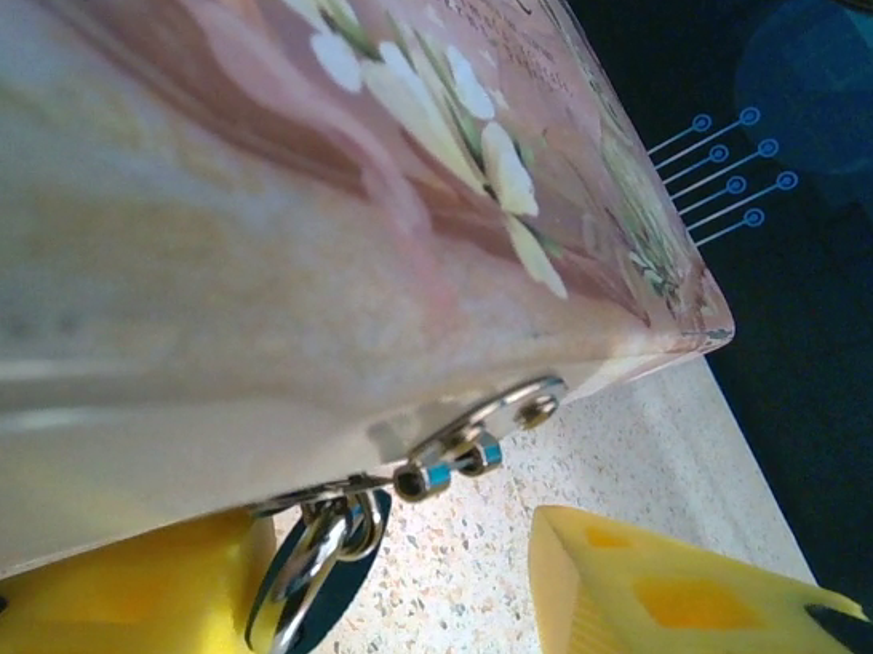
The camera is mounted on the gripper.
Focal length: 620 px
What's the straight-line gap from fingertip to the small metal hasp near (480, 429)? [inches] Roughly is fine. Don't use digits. one inch
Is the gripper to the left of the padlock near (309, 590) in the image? nope
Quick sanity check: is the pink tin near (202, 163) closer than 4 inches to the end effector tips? yep
